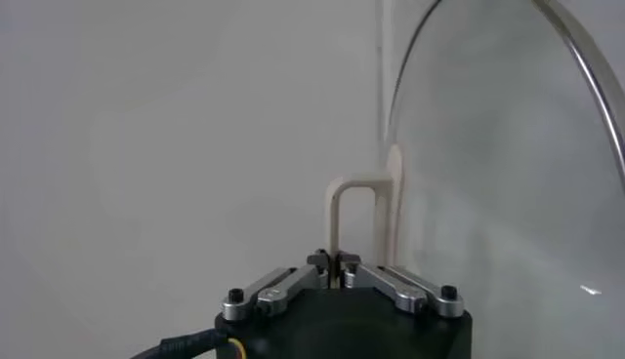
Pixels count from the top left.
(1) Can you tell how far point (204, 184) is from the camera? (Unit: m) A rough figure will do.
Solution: Around 0.56 meters.
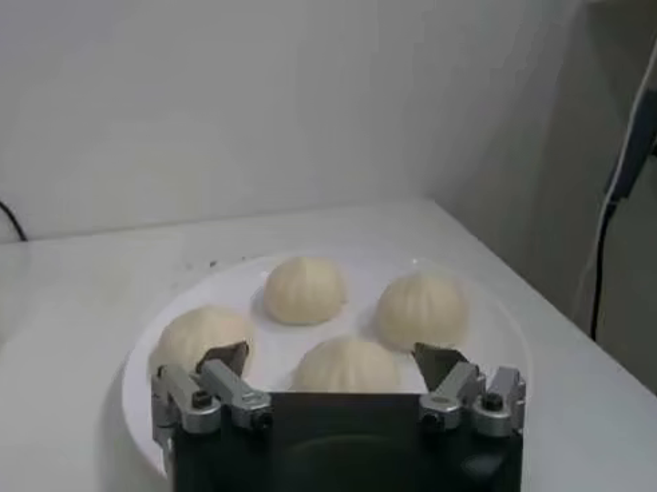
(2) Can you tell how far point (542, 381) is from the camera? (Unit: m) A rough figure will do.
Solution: Around 0.37 meters.
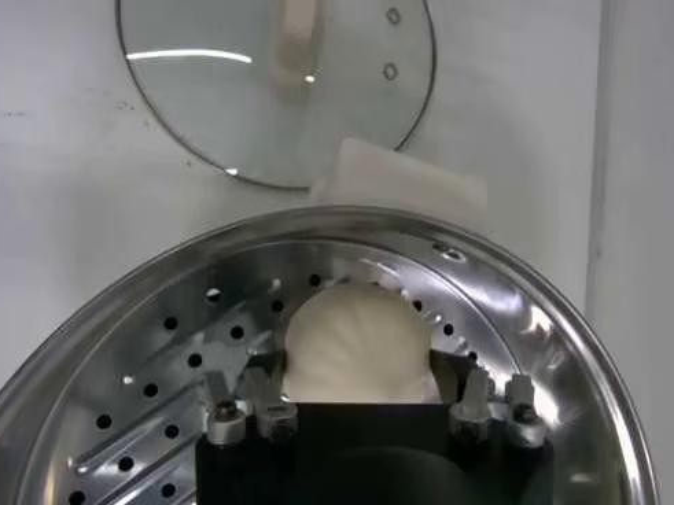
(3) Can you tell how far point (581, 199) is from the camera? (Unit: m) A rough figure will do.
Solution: Around 0.48 meters.
